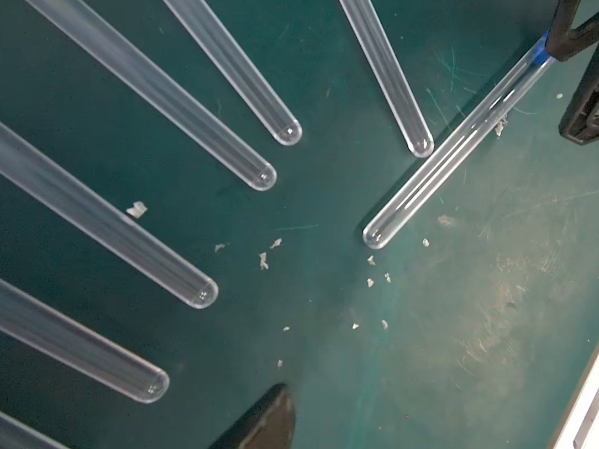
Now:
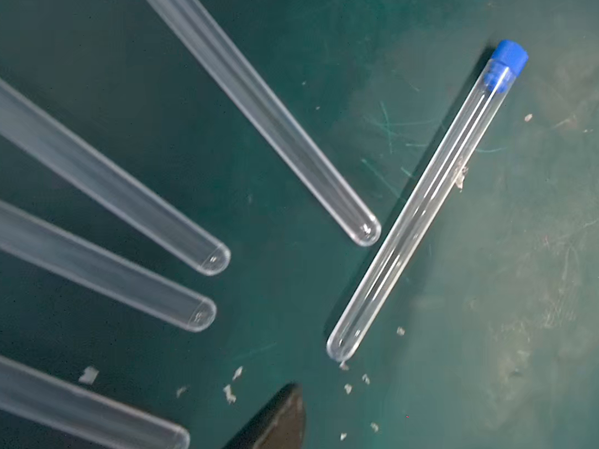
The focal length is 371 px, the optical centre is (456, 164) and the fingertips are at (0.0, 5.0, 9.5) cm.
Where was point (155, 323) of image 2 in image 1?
[221, 174]
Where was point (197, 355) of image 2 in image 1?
[244, 218]
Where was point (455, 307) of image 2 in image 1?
[474, 233]
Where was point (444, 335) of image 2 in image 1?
[460, 255]
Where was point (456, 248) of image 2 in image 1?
[485, 184]
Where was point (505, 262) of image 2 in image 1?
[521, 206]
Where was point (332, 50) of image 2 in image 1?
out of view
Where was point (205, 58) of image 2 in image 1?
out of view
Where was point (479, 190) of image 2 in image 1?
[512, 141]
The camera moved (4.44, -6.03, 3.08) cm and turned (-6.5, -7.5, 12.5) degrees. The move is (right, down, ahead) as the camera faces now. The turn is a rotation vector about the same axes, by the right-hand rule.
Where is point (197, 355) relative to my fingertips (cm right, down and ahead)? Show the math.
Same point in image 1: (244, 218)
Lens distortion: small
Corrected for the turn = (244, 218) rotated by (6.5, 7.5, -12.5) degrees = (317, 210)
Parallax in y = 210 - 355 = -145 px
Pixels from centre = 210 - 164 = 46 px
Depth = (focal length × move down - pixels from centre × move ahead) / parallax = (371 × (-6.03) - 46 × 3.08) / (-145) = (-2237.13 - 141.68) / (-145) = -2378.81 / (-145) = 16.4 cm
Right of the camera ≈ -11.5 cm
Down from the camera ≈ 7.9 cm
From the fingertips = (right, down, depth) - fingertips = (-11.5, 7.9, 16.4) - (0.0, 5.0, 9.5) = (-11.5, 2.9, 6.9) cm
Between the fingers? no
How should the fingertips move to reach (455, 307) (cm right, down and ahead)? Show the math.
Same point in image 1: (474, 233)
Lens distortion: small
Corrected for the turn = (474, 233) rotated by (6.5, 7.5, -12.5) degrees = (532, 180)
Parallax in y = 180 - 307 = -127 px
Pixels from centre = 180 - 164 = 16 px
Depth = (focal length × move down - pixels from centre × move ahead) / parallax = (371 × (-6.03) - 16 × 3.08) / (-127) = (-2237.13 - 49.28) / (-127) = -2286.41 / (-127) = 18.0 cm
Right of the camera ≈ -0.1 cm
Down from the camera ≈ 6.5 cm
From the fingertips = (right, down, depth) - fingertips = (-0.1, 6.5, 18.0) - (0.0, 5.0, 9.5) = (-0.1, 1.5, 8.5) cm
Between the fingers? no
